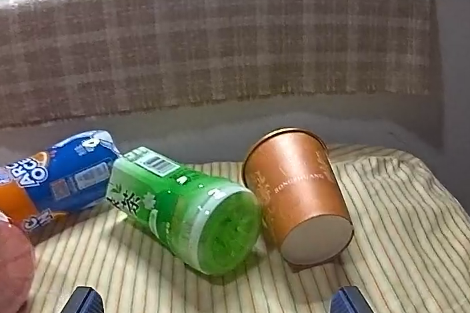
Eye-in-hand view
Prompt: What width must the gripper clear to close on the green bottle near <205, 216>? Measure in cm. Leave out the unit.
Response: 5.7

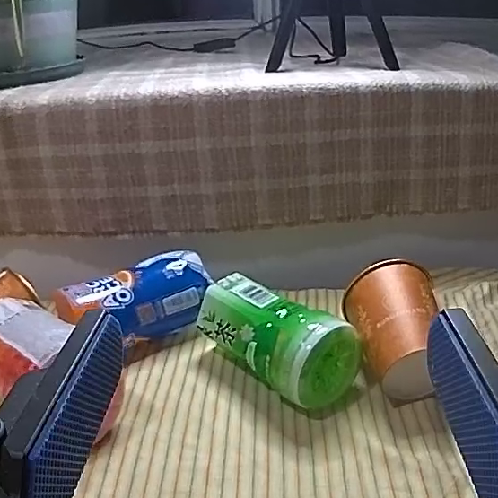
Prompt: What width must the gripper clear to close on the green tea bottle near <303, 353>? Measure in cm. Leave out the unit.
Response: 5.8

